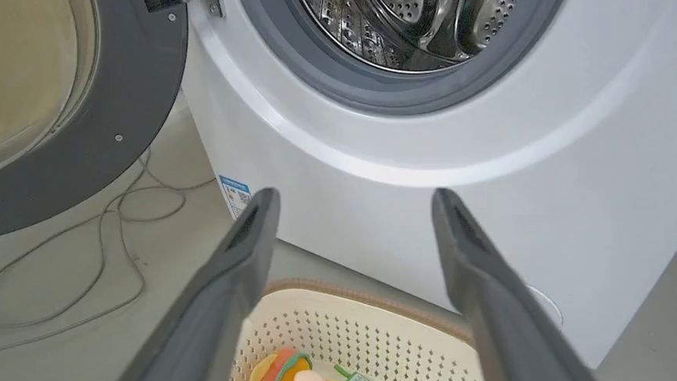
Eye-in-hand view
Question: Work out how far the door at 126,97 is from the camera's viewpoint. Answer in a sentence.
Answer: The estimated depth of the door at 126,97 from the camera is 17.3in.

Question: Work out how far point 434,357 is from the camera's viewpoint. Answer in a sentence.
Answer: The estimated depth of point 434,357 from the camera is 16.5in.

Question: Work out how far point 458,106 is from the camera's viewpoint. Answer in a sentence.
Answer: The estimated depth of point 458,106 from the camera is 14.3in.

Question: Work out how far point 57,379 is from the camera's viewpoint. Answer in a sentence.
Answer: The estimated depth of point 57,379 from the camera is 22.0in.

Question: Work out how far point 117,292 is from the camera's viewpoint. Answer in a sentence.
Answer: The estimated depth of point 117,292 from the camera is 26.5in.

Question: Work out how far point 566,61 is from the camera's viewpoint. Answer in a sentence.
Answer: The estimated depth of point 566,61 from the camera is 11.4in.

